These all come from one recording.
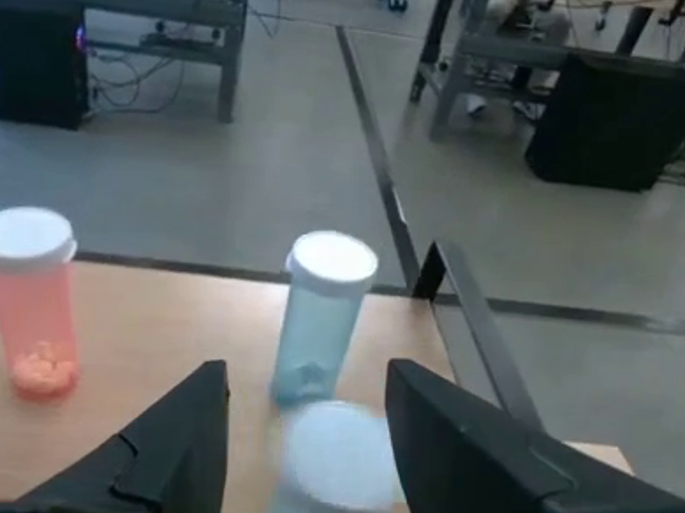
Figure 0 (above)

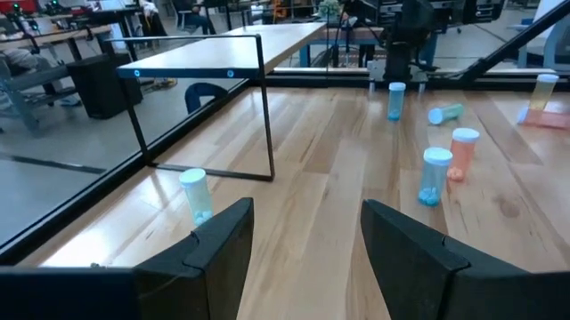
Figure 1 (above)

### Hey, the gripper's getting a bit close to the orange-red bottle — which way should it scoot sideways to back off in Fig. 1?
left

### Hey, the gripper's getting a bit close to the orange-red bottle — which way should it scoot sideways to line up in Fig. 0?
left

